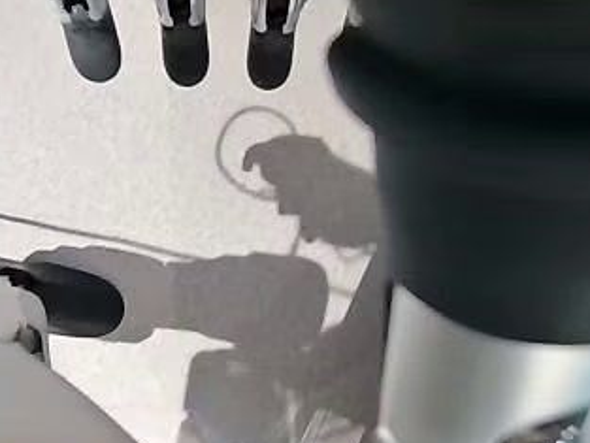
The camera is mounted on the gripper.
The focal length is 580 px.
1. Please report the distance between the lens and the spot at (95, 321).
About 613 mm
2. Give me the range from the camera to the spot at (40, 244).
About 599 mm
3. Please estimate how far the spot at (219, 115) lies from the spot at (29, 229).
About 262 mm
